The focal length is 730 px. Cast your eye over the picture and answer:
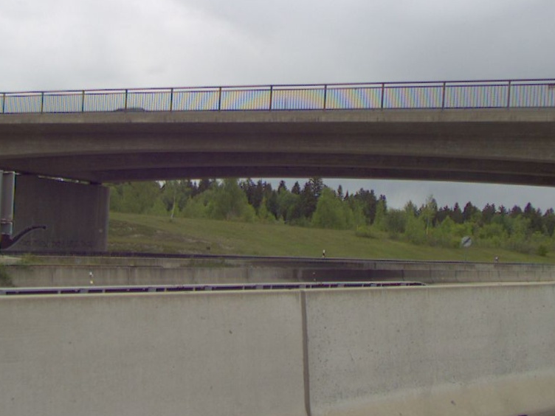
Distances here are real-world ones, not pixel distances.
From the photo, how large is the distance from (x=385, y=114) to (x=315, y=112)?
305 centimetres

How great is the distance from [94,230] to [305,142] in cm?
2058

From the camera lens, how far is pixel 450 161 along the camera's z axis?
3810cm

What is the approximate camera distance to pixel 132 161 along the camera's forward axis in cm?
4333

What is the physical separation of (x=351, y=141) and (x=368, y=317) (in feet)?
95.6

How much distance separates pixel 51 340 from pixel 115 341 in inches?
15.4

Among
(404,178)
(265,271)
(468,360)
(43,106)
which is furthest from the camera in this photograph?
(404,178)

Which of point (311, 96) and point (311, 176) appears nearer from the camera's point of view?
point (311, 96)

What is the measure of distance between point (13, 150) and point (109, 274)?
16508 mm

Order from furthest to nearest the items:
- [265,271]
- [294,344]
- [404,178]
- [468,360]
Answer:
[404,178]
[265,271]
[468,360]
[294,344]

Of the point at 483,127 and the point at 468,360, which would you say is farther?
the point at 483,127

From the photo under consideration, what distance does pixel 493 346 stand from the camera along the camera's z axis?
6624mm

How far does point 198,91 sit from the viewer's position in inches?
1362

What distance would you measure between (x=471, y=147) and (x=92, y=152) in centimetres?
1932

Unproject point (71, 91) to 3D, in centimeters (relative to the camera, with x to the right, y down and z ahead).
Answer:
(-1059, -572, 3655)

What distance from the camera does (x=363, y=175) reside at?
146ft

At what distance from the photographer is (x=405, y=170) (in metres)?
43.8

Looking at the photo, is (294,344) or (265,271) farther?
(265,271)

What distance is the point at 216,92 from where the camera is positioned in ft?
112

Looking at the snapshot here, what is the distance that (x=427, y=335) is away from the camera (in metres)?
6.01

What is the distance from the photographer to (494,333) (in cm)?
662

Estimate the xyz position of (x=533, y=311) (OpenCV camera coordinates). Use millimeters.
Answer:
(2393, 949, 7132)

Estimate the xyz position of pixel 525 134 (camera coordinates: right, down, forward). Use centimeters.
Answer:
(1036, -294, 3230)
